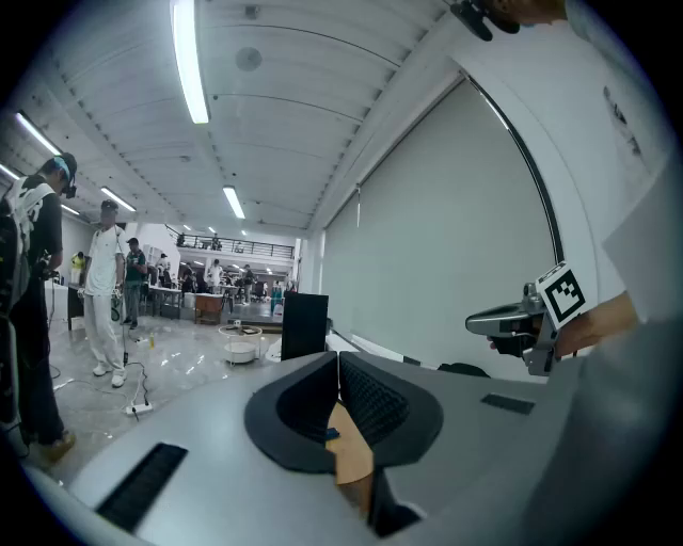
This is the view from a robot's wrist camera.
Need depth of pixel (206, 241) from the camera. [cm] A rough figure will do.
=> around 421 cm
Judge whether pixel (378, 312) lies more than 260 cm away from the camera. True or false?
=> false
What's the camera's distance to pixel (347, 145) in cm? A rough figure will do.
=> around 174 cm
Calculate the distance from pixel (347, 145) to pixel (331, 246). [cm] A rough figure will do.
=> around 172 cm
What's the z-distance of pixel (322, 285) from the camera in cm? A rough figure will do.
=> around 325 cm
